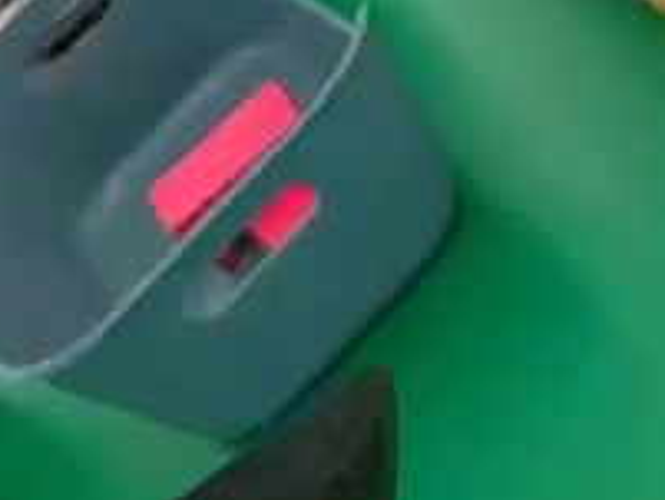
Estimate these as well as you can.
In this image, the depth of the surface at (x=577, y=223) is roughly 30.9 centimetres.
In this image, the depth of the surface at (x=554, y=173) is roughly 32.5 centimetres.
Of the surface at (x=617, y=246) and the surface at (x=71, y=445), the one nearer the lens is the surface at (x=617, y=246).
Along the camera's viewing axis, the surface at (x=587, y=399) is 27.6 centimetres out.
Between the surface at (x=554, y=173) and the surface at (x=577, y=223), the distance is 2.3 centimetres.
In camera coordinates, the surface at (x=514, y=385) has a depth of 29.3 centimetres.
